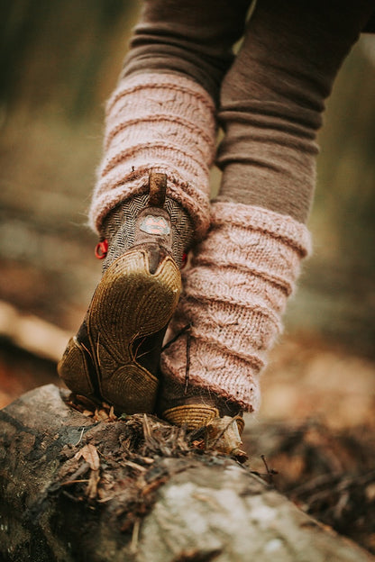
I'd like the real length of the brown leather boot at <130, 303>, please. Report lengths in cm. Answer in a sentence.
The object referred to as the brown leather boot at <130, 303> is roughly 23 centimetres long.
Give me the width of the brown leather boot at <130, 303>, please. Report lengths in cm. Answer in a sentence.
The span of the brown leather boot at <130, 303> from edge to edge is 8 centimetres.
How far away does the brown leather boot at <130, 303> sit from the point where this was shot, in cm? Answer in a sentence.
The brown leather boot at <130, 303> appears at a camera distance of 58 centimetres.
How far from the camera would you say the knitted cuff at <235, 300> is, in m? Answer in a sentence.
The knitted cuff at <235, 300> lies at roughly 0.65 metres from the camera.
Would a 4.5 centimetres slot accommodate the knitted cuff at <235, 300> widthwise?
Nope
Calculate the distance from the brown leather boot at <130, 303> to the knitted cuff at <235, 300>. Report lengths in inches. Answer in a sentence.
Going straight from the brown leather boot at <130, 303> to the knitted cuff at <235, 300> covers 5 inches.
